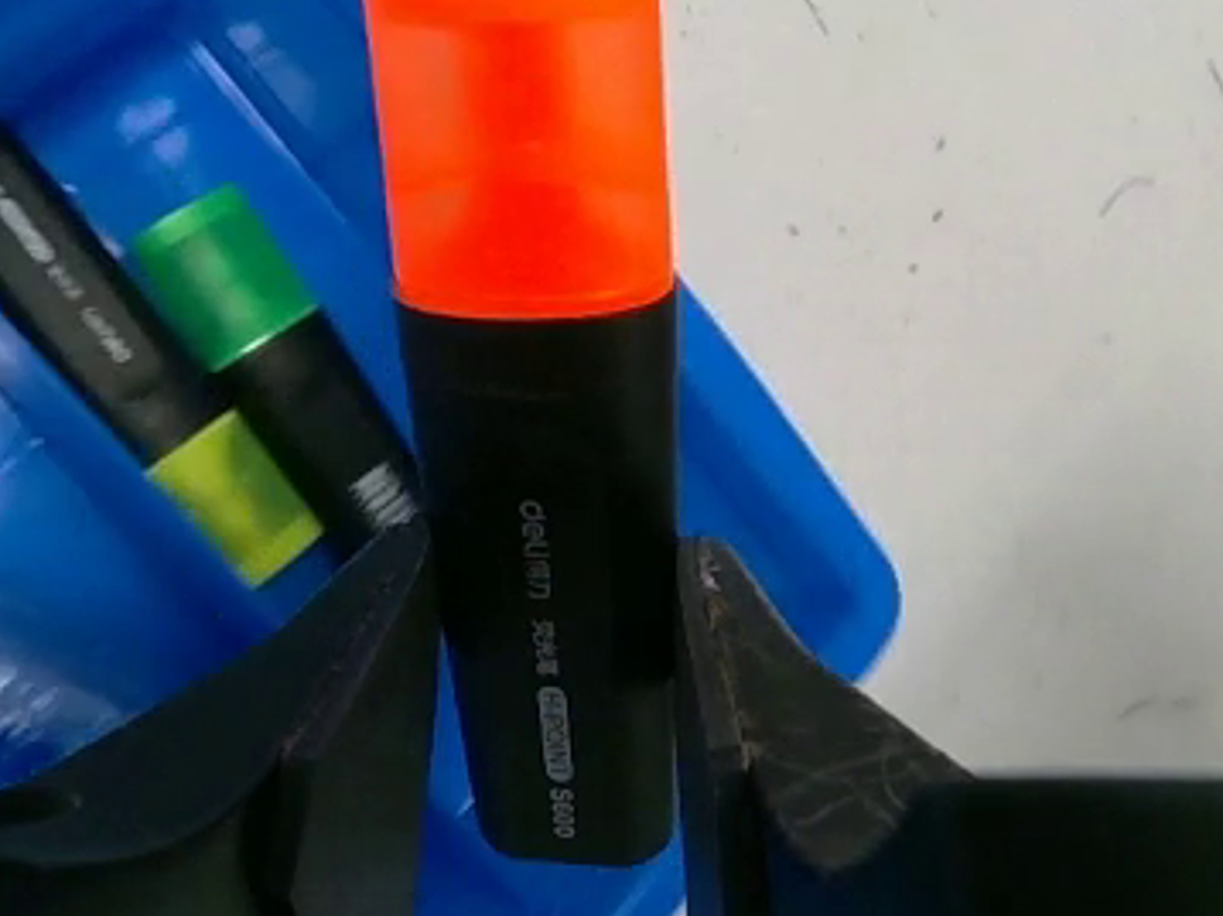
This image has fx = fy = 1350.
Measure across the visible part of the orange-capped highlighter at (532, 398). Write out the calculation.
True size ≈ 2.5 cm
Edge pixels: (414, 405), (674, 390)
Size in pixels = √((674 − 414)² + (405 − 390)²) = 260 px
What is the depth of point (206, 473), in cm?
26.6
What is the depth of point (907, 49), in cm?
39.0
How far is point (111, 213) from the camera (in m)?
0.278
